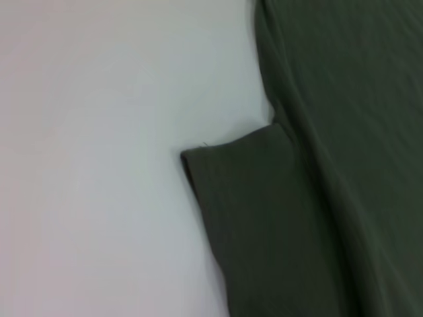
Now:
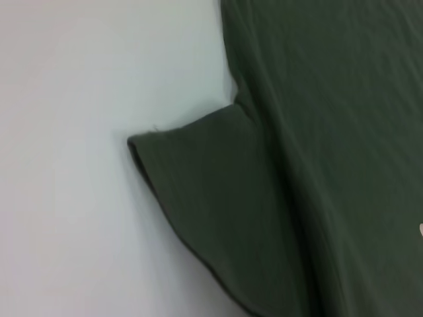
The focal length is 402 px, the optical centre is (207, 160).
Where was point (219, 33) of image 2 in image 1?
[255, 59]
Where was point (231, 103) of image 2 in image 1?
[269, 123]
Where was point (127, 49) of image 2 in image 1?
[177, 75]
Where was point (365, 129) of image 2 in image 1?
[392, 147]
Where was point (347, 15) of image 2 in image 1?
[371, 41]
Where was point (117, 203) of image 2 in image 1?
[174, 209]
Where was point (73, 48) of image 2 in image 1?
[132, 75]
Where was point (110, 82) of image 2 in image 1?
[164, 104]
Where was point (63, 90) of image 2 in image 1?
[126, 111]
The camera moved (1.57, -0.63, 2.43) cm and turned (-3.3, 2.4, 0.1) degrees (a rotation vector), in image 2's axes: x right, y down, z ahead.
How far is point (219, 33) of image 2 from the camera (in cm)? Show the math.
Same point in image 1: (255, 59)
Lens distortion: small
Without the rotation = (255, 59) rotated by (3.3, -2.4, -0.1) degrees = (238, 34)
Parallax in x = 238 - 219 = 19 px
Pixels from centre = 238 - 207 = 31 px
Depth = (focal length × move right - pixels from centre × move ahead) / parallax = (402 × 1.57 - 31 × 2.43) / 19 = (631.14 - 75.33) / 19 = 555.81 / 19 = 29.3 cm
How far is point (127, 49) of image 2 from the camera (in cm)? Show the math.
Same point in image 1: (177, 75)
Lens distortion: small
Without the rotation = (177, 75) rotated by (3.3, -2.4, -0.1) degrees = (159, 50)
Parallax in x = 159 - 127 = 32 px
Pixels from centre = 159 - 207 = -48 px
Depth = (focal length × move right - pixels from centre × move ahead) / parallax = (402 × 1.57 - (-48) × 2.43) / 32 = (631.14 - (-116.64)) / 32 = 747.78 / 32 = 23.4 cm
